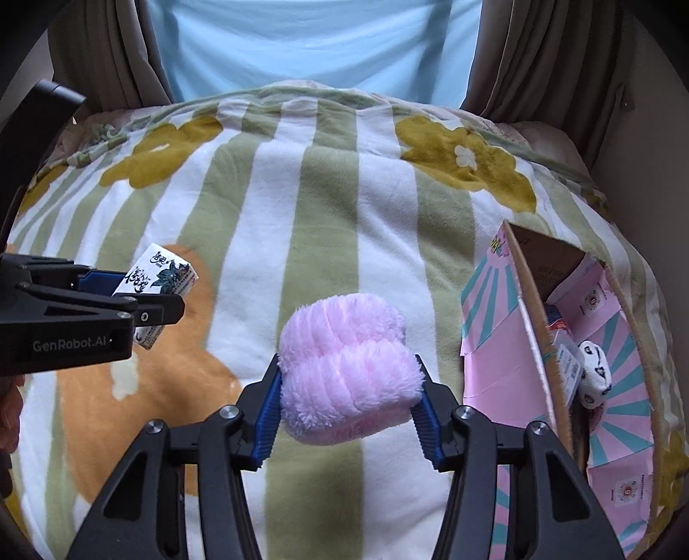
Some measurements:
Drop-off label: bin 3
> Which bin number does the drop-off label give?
The drop-off label gives bin 3.
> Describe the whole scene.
A gripper holds a fluffy pink item above a bed covered with a striped, flowered blanket. A second gripper on the left holds a small white packet with dark print, and an open pink and teal box with a few items inside stands on the right. Dark curtains hang on either side of a light blue covering at the back.
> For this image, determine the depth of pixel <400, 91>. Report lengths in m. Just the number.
0.704
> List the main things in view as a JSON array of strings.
["fluffy pink item", "small white packet with dark print", "open pink and teal cardboard box", "striped blanket with flowers", "dark curtains", "light blue covering", "two black grippers"]
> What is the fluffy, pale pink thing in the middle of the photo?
It is a soft, plush-looking bundle with a fuzzy surface, held between the gripper's jaws.
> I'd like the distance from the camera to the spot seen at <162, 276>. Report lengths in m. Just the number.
0.140
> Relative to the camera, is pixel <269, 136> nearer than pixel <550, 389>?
No.
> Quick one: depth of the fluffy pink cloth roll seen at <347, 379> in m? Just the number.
0.084
